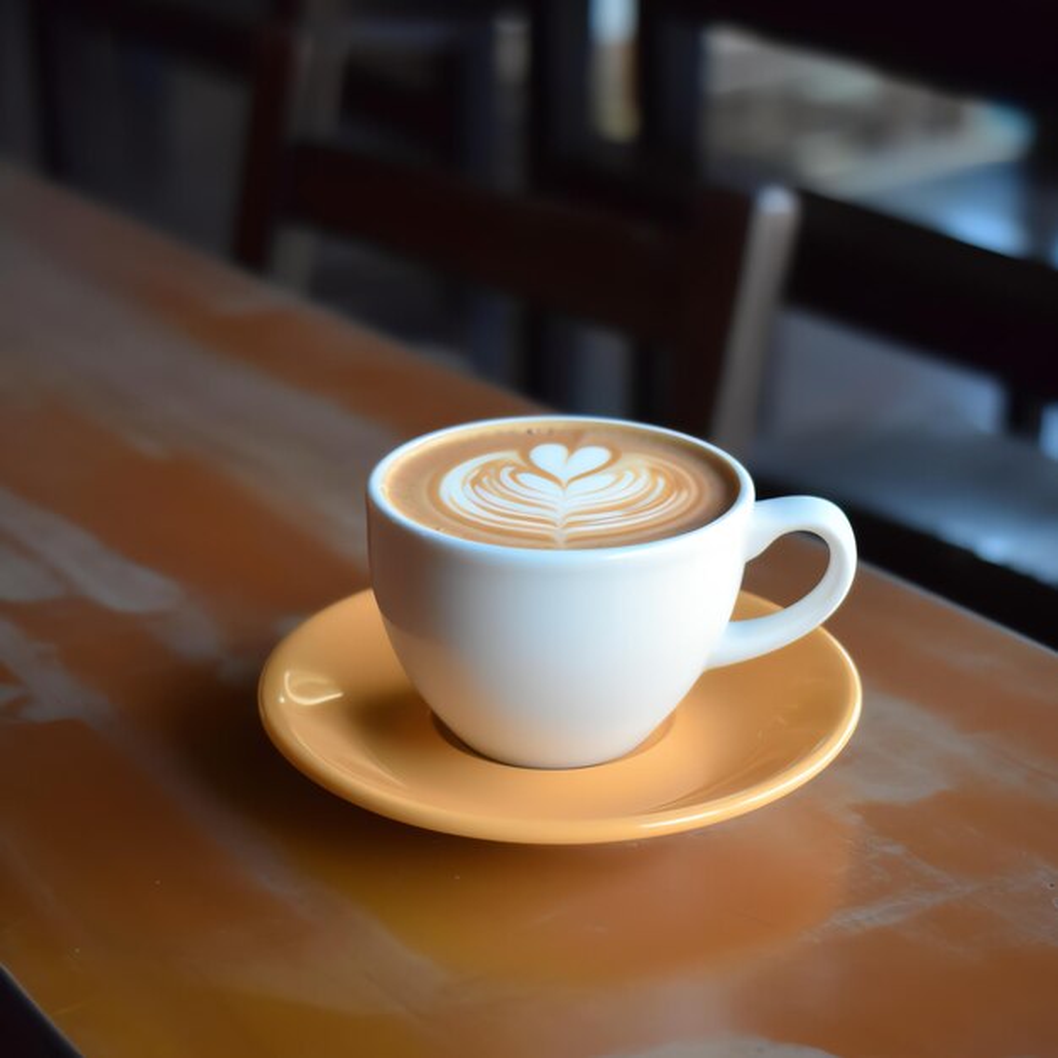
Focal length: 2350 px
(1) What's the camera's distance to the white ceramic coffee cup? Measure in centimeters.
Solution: 56.0 cm
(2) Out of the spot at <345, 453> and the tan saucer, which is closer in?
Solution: The tan saucer
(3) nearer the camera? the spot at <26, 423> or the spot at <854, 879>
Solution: The spot at <854, 879>
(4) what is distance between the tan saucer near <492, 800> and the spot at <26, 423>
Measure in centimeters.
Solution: 34.7 cm
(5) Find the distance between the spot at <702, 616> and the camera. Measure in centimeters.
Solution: 57.9 cm
